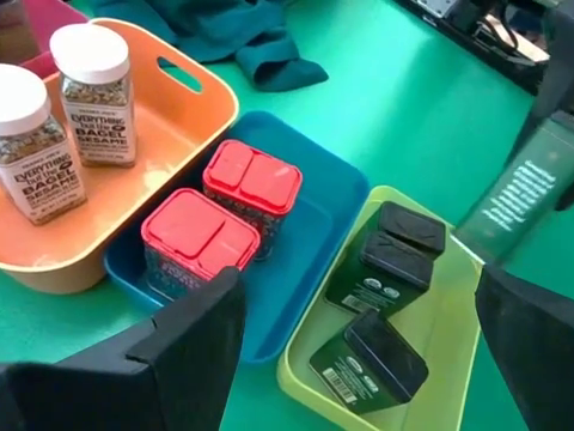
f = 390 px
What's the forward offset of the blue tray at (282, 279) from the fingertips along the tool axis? 20.9 centimetres
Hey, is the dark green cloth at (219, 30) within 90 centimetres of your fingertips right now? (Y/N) Y
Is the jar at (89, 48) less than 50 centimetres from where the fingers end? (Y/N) Y
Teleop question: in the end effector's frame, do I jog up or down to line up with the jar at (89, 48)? up
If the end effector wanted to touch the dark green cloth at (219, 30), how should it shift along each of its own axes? left 13.3 centimetres; up 10.8 centimetres; forward 39.0 centimetres
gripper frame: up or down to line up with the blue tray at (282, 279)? down
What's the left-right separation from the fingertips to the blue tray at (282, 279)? left 4.9 centimetres
